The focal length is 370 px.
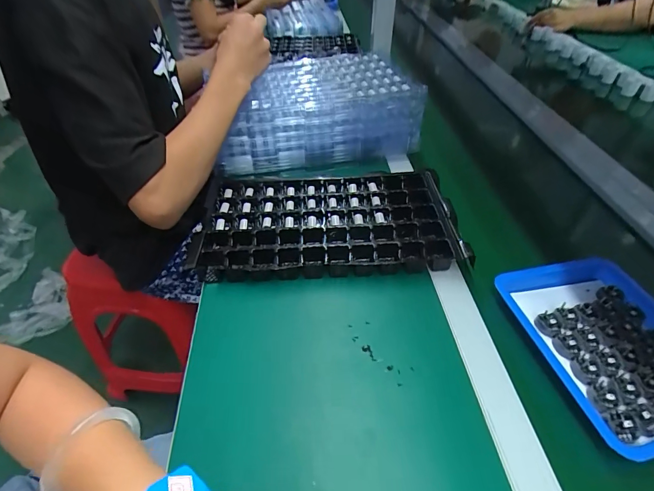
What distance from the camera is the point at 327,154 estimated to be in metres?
0.65

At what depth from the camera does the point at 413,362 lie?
403 millimetres

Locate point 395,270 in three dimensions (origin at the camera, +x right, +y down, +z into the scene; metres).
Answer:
(0.088, 0.033, 0.479)

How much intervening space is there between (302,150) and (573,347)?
0.47 m

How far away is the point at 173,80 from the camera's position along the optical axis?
0.61m

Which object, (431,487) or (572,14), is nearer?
(431,487)

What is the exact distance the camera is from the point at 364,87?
0.65 metres

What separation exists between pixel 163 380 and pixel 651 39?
5.642 ft

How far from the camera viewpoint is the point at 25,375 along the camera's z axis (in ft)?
0.95

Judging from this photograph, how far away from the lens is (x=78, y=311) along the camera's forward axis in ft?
2.81

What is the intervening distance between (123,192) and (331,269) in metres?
0.27

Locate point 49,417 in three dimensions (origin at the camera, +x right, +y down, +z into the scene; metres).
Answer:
(-0.205, 0.126, 0.275)

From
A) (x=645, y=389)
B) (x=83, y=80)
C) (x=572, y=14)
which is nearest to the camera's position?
(x=645, y=389)

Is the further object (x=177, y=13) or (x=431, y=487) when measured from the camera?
(x=177, y=13)

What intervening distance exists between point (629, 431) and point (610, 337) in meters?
0.10

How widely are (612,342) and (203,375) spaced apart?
0.45m

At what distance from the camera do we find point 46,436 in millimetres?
268

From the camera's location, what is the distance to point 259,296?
0.47 meters

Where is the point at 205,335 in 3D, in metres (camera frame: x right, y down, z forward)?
(-0.141, 0.104, 0.432)

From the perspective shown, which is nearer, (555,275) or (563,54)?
(555,275)

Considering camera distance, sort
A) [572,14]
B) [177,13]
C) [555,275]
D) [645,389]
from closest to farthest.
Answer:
1. [645,389]
2. [555,275]
3. [177,13]
4. [572,14]

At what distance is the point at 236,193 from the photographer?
579 mm

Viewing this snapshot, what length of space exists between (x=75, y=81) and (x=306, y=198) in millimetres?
312
